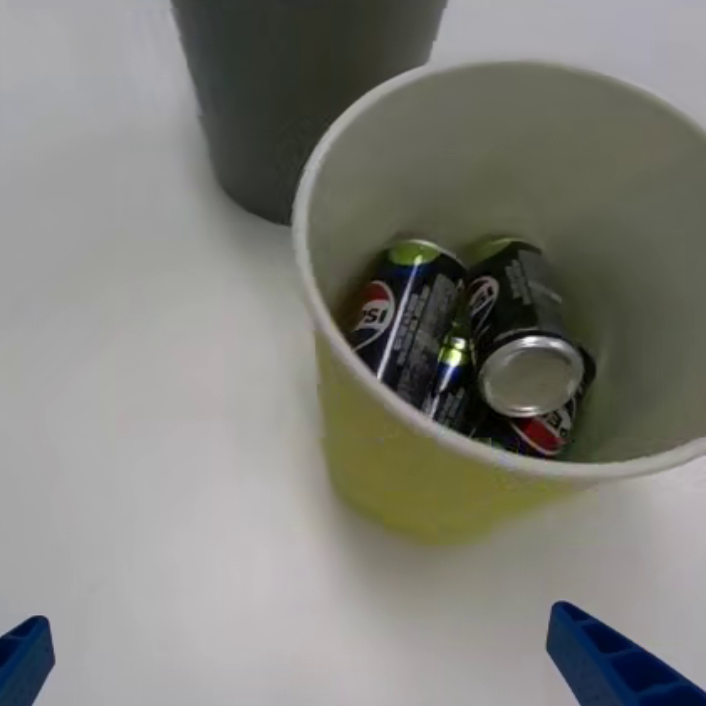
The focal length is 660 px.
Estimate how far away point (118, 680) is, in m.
0.402
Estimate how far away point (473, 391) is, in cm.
38.0
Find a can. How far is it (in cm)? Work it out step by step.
Pixel: (411, 301)
Edge pixels: (357, 296), (444, 332)
Size in pixels = sqrt((444 - 357)^2 + (332 - 296)^2) = 94 px
Physical size: about 5.5 cm
Distance from the camera = focal length * physical size / size in pixels = 660 * 5.5 / 94 = 38.6 cm
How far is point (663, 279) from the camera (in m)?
0.346
